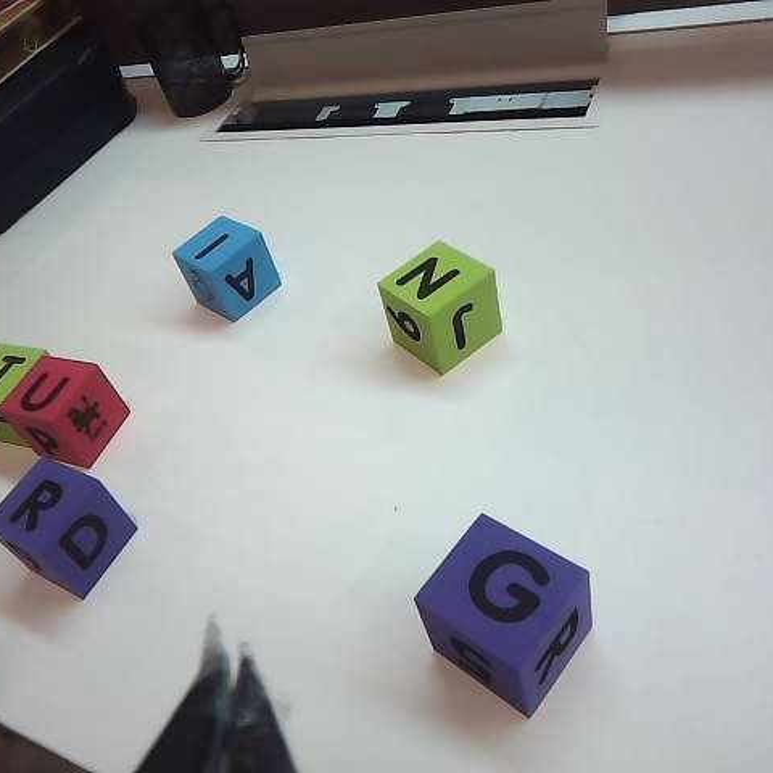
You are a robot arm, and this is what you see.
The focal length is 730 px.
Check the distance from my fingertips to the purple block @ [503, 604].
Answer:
0.225 m, roughly.
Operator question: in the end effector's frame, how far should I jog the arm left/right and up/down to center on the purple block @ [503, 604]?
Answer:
The gripper should go 0.088 m to the right and 0.148 m down.
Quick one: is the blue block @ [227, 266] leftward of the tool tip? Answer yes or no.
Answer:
Yes.
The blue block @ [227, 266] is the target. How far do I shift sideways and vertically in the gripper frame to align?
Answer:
The in-plane displacement from the gripper axis to the blue block @ [227, 266] amounts to 0.051 m to the left and 0.120 m down.
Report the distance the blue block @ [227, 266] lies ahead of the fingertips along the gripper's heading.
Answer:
0.427 m.
